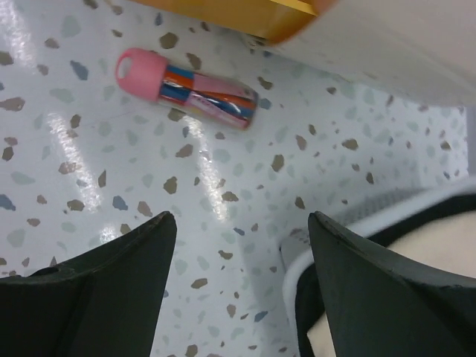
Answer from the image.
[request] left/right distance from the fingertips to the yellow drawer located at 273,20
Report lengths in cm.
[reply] Right 1.9 centimeters
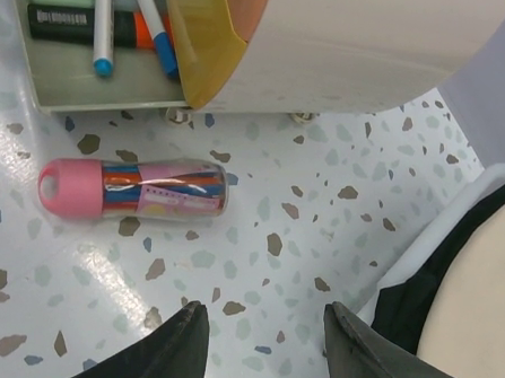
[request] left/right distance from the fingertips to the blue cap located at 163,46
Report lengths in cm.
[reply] Left 7.8 centimeters
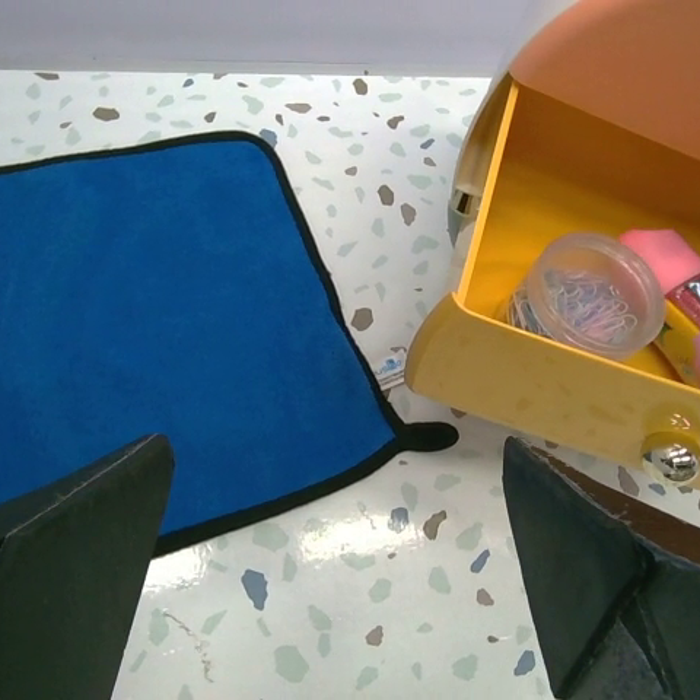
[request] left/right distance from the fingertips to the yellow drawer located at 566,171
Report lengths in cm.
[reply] Right 12.3 centimeters
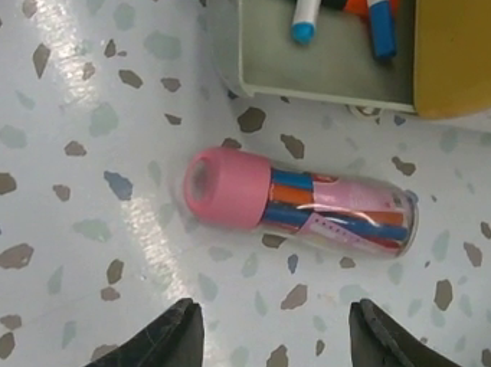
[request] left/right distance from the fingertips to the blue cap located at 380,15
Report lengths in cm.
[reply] Right 5.8 centimeters
